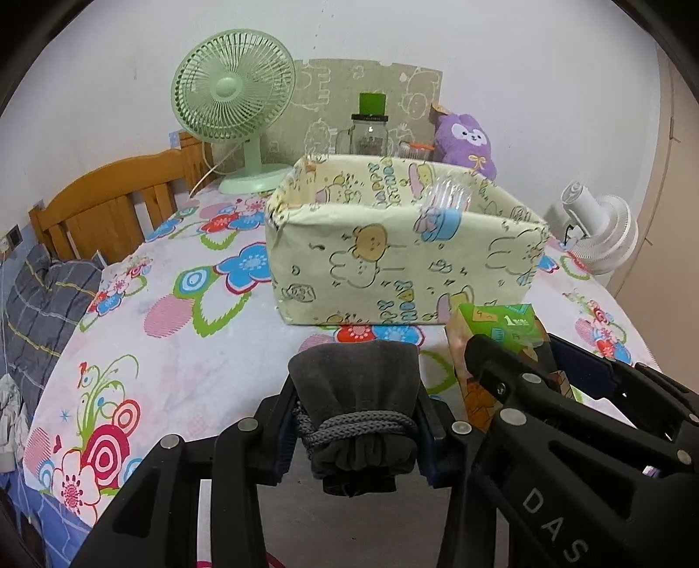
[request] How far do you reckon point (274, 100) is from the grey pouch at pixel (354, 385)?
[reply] Roughly 0.450 m in a straight line.
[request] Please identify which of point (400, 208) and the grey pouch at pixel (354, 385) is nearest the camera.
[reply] The closer one is the grey pouch at pixel (354, 385).
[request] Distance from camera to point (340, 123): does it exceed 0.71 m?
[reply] Nope.
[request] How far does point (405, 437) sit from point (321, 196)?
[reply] Around 0.262 m, point to point.
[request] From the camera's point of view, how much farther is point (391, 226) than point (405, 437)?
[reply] Point (391, 226) sits 0.067 m further back.
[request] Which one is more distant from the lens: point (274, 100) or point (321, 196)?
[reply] Point (274, 100), by depth.
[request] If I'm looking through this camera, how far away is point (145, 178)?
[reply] It's about 0.506 m away.
